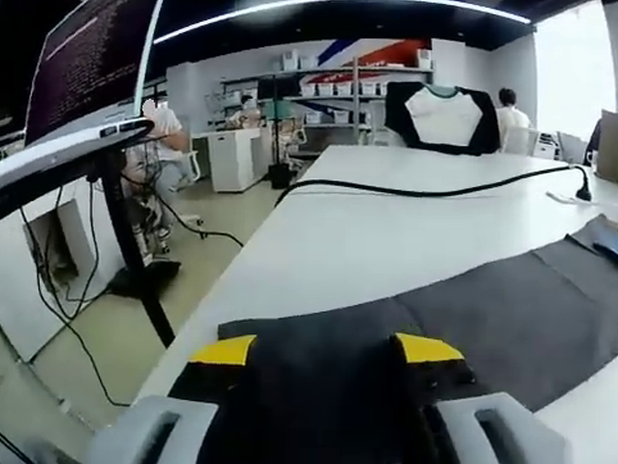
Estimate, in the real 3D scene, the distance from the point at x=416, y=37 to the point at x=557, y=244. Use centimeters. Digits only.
557.6
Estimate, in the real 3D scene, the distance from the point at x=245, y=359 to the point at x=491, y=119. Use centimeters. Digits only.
114.7
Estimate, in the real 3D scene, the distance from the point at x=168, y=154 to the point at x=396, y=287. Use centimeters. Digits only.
202.0
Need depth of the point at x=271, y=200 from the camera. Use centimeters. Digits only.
296.6
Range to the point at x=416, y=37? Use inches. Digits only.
153.4
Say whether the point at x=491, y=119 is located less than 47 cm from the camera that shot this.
no
